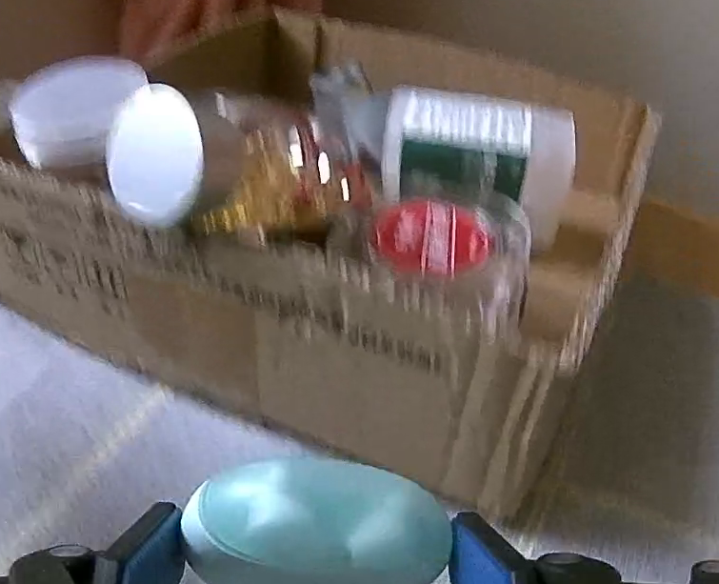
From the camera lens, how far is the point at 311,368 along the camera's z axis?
22.5 centimetres

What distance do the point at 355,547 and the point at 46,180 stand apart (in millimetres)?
185

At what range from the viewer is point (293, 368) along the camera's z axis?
0.750 ft

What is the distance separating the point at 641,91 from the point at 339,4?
442 millimetres

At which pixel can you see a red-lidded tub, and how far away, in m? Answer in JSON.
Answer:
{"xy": [433, 235], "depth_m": 0.265}

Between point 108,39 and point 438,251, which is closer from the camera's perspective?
point 438,251

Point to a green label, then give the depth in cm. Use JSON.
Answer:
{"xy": [474, 143], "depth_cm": 29.5}

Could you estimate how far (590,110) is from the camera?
38.0 cm

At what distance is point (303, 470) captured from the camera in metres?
0.125

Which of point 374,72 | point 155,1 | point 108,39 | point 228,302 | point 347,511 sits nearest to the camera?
point 347,511

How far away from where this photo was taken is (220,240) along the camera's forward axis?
212mm

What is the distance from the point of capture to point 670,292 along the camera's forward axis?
35.1cm

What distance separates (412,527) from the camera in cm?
12.0

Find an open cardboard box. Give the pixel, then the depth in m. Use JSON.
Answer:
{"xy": [342, 332], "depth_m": 0.210}

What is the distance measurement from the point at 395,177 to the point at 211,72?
161mm

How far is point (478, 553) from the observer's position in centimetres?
11.1

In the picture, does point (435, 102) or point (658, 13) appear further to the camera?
point (658, 13)

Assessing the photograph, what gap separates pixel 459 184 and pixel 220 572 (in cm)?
21.6

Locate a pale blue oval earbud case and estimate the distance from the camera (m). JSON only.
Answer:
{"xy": [319, 534], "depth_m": 0.117}

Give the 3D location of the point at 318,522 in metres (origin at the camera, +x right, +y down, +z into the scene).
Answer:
(-0.007, 0.039, 0.117)

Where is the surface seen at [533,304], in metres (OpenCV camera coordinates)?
(0.079, 0.005, 0.316)
